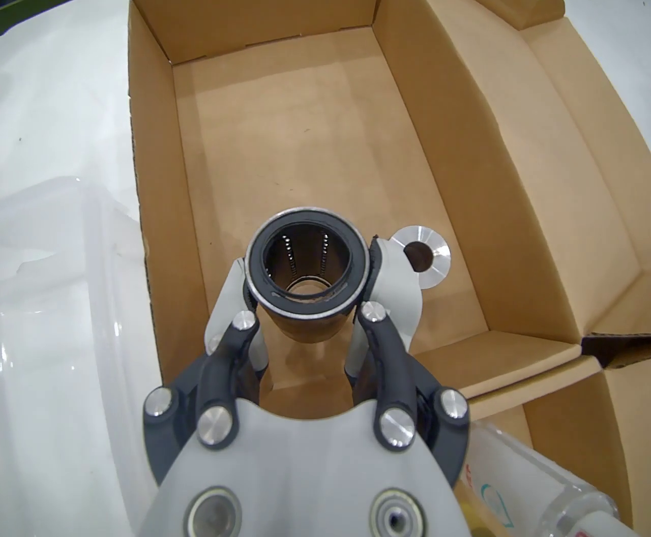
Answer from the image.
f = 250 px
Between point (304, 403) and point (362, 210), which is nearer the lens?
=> point (304, 403)
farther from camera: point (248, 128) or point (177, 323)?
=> point (248, 128)
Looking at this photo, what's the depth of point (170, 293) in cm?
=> 13.6
